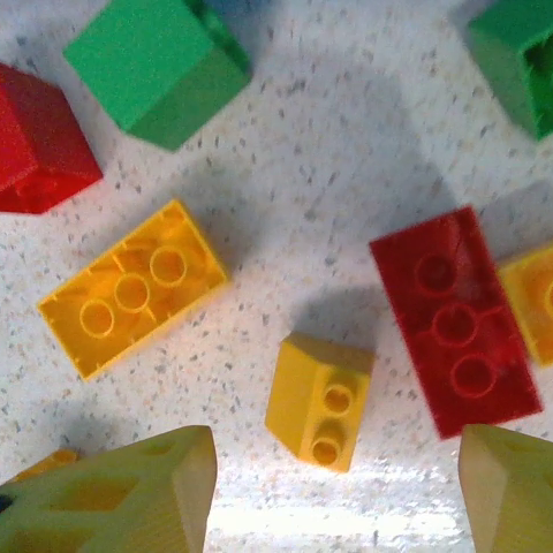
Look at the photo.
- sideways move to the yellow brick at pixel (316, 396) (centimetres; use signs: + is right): -0.6
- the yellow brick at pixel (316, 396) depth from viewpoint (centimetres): 13.3
